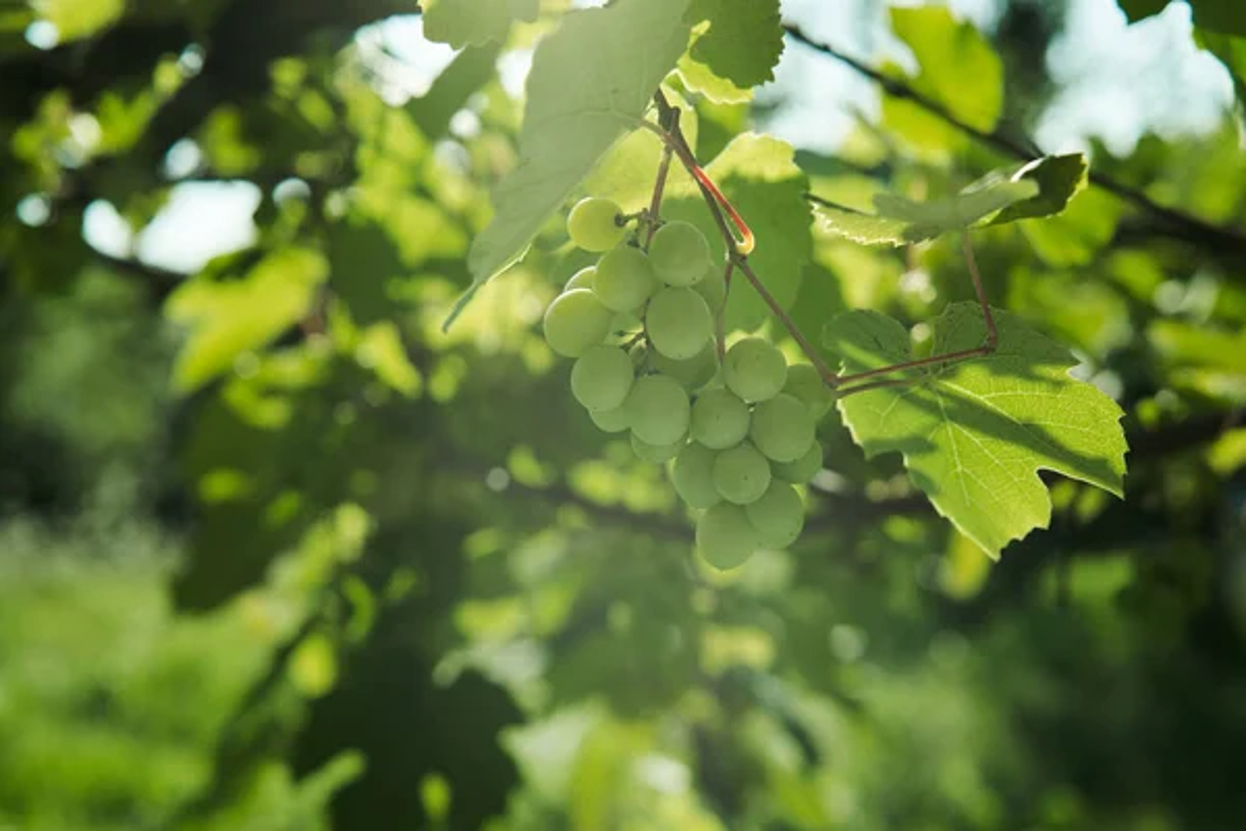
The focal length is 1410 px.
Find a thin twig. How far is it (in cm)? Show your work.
Location: (736, 246)
Edge pixels: (655, 94), (829, 385)
Span in pixels = √((829 − 655)² + (385 − 94)²) = 339 px
Actual span ≈ 9.3 cm
Distance from the camera = focal length × actual span ÷ span in pixels = 1410 × 9.3 ÷ 339 = 38.7 cm
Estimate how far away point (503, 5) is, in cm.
37.5
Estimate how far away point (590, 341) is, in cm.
38.7
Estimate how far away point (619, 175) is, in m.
0.41
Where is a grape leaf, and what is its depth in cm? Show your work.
Location: (981, 420)
Edge pixels: (825, 341), (1122, 487)
Span in pixels = √((1122 − 825)² + (487 − 341)²) = 331 px
Actual span ≈ 9.7 cm
Distance from the camera = focal length × actual span ÷ span in pixels = 1410 × 9.7 ÷ 331 = 41.3 cm
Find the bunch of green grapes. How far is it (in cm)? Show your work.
Location: (686, 381)
Edge pixels: (574, 210), (794, 539)
Span in pixels = √((794 − 574)² + (539 − 210)²) = 396 px
Actual span ≈ 10.8 cm
Distance from the camera = focal length × actual span ÷ span in pixels = 1410 × 10.8 ÷ 396 = 38.5 cm
